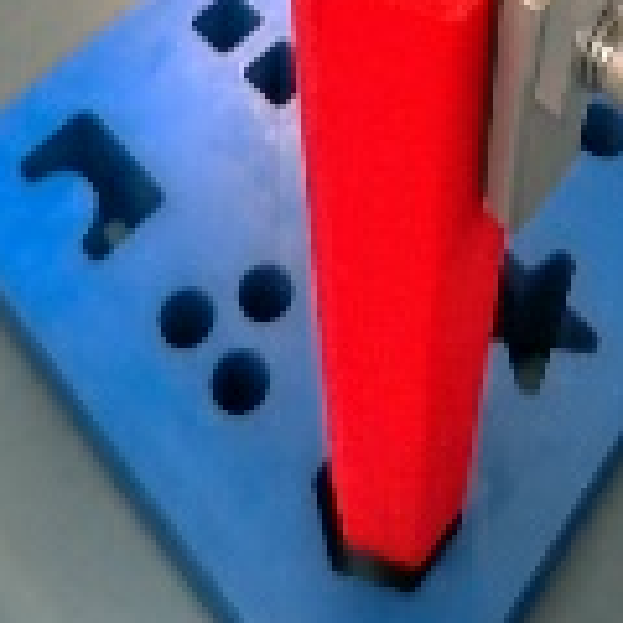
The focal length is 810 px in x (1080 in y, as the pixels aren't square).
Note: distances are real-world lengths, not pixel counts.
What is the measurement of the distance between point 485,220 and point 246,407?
16.1cm

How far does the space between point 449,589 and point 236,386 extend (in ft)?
0.294

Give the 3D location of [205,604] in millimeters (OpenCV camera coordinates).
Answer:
(-34, 73, 276)

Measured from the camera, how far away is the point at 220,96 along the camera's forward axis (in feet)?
1.057

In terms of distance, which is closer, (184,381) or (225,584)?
(225,584)

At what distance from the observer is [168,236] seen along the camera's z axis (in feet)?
0.960

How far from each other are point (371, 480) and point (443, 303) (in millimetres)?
59

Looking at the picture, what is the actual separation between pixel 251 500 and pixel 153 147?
0.118 m

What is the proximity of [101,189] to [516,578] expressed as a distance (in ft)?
0.679

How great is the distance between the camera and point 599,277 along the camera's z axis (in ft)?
0.900

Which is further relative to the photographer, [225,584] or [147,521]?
[147,521]

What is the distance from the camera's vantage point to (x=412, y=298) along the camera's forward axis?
14.2cm

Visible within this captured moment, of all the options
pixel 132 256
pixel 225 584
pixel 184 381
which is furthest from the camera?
pixel 132 256

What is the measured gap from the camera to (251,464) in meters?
0.252

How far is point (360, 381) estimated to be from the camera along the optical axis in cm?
16.4

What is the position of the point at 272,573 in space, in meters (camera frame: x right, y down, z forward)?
(-0.011, 0.056, 0.237)

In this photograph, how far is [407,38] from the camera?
10.8 centimetres

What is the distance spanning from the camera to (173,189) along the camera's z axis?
302 millimetres

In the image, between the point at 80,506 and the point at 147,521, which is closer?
the point at 147,521

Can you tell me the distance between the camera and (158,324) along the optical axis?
0.910 ft

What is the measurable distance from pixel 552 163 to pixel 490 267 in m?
0.032

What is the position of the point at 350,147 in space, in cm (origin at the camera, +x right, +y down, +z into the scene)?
(0.6, -1.9, 12.5)

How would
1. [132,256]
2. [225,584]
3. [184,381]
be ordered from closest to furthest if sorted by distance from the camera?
[225,584]
[184,381]
[132,256]
